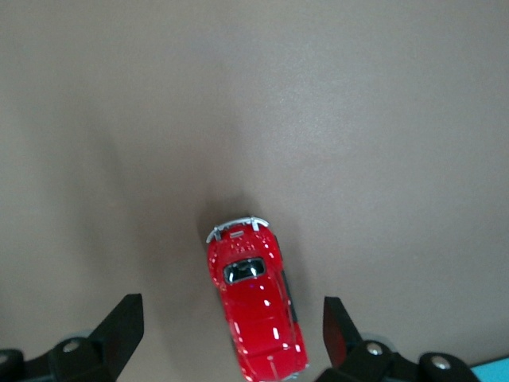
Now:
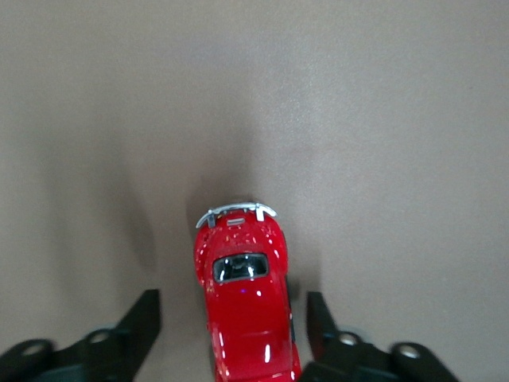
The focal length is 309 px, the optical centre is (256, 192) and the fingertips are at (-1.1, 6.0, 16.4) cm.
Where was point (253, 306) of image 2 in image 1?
[258, 298]
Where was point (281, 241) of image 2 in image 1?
[274, 245]
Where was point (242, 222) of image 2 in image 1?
[242, 234]
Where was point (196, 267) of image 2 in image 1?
[210, 272]
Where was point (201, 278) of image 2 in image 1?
[215, 281]
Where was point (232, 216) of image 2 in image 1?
[234, 229]
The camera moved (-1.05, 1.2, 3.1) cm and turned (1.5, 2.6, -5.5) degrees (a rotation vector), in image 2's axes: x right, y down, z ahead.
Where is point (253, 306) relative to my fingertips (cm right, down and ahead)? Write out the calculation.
In image 1: (258, 298)
Lens distortion: small
With the camera's turn undone = (258, 298) rotated by (-1.5, -2.6, 5.5) degrees = (233, 306)
Disparity in x = 233 - 253 = -20 px
Pixels from centre = 233 - 256 = -23 px
Depth = (focal length × move right - pixels from centre × move ahead) / disparity = (309 × (-1.05) - (-23) × 3.1) / (-20) = (-324.45 - (-71.3)) / (-20) = -253.15 / (-20) = 12.7 cm
Right of the camera = (x - centre x) × depth / focal length = (253 - 256) × 12.7 / 309 = -0.1 cm
Down from the camera = (y - centre y) × depth / focal length = (306 - 192) × 12.7 / 309 = 4.7 cm
From the fingertips = (right, down, depth) - fingertips = (-0.1, 4.7, 12.7) - (-1.1, 6.0, 16.4) = (1.0, -1.3, -3.7) cm
Would closing now pinch that exact spot? maybe
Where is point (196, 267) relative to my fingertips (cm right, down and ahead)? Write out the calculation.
In image 1: (210, 272)
Lens distortion: small
With the camera's turn undone = (210, 272) rotated by (-1.5, -2.6, 5.5) degrees = (187, 276)
Disparity in x = 187 - 196 = -9 px, too small to triangulate
Estimated depth ≈ 14.7 cm
Right of the camera = (x - centre x) × depth / focal length = (196 - 256) × 14.7 / 309 = -2.9 cm
Down from the camera = (y - centre y) × depth / focal length = (267 - 192) × 14.7 / 309 = 3.6 cm
From the fingertips = (right, down, depth) - fingertips = (-2.9, 3.6, 14.7) - (-1.1, 6.0, 16.4) = (-1.8, -2.4, -1.7) cm
Would closing now pinch that exact spot? no
